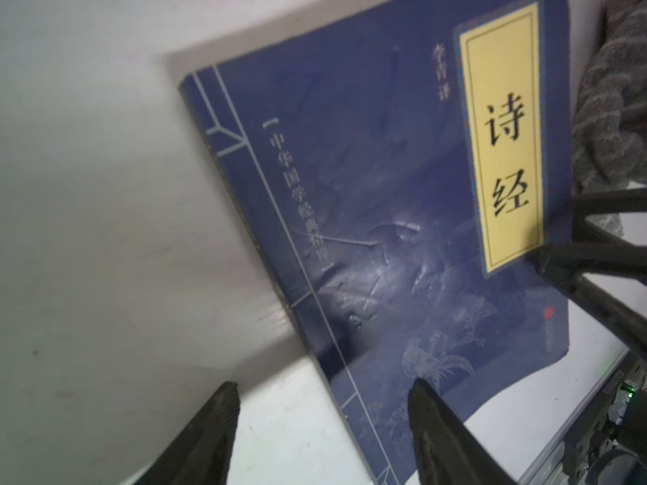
Kindly provide the distance between the grey striped cloth @ (634, 105) and point (353, 274).
=> 21.2 centimetres
Which one's further back, the grey striped cloth @ (634, 105) or point (137, 47)?
=> the grey striped cloth @ (634, 105)
Roughly how far is point (589, 286) from point (18, 316) in the actual scene?
=> 20.0 centimetres
Give me the range from the camera to point (566, 274).
=> 12.2 centimetres
For this image, determine the depth of point (589, 286).
=> 12.0 centimetres
When you look at this picture and think about how far things are from the camera, which would you say is nearer, point (18, 316) or point (353, 274)?
=> point (18, 316)
Tell me the distance from the camera to point (491, 82).
=> 9.6 centimetres
